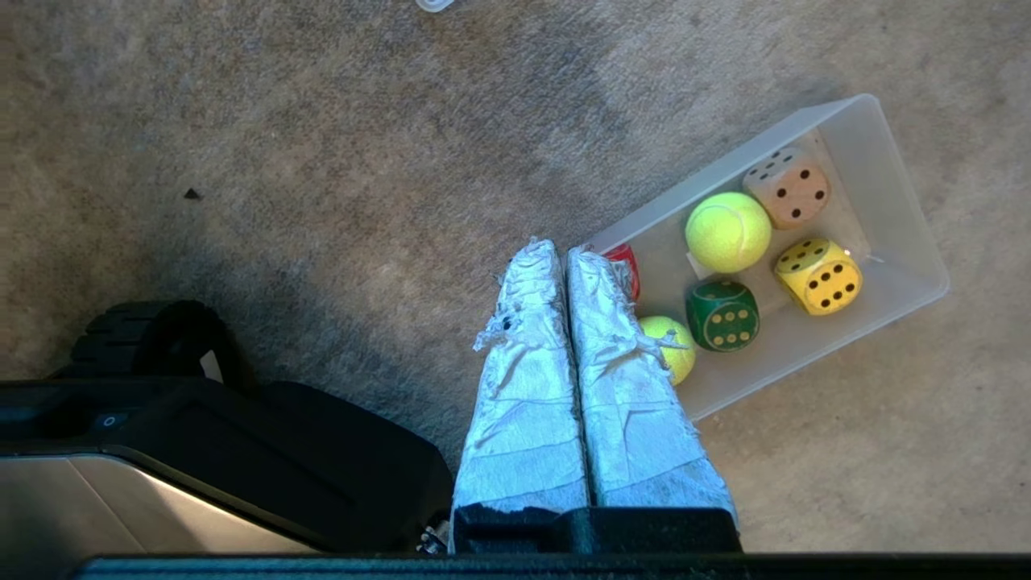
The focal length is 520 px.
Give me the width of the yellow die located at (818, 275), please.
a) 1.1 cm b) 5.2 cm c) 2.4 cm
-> b
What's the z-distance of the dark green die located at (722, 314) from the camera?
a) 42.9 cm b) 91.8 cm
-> a
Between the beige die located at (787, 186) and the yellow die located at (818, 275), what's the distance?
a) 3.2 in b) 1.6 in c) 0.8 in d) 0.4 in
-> a
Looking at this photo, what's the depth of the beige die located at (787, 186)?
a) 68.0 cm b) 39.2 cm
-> b
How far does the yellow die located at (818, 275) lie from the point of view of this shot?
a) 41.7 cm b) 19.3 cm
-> a
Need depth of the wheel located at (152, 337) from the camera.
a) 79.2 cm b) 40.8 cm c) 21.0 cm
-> b
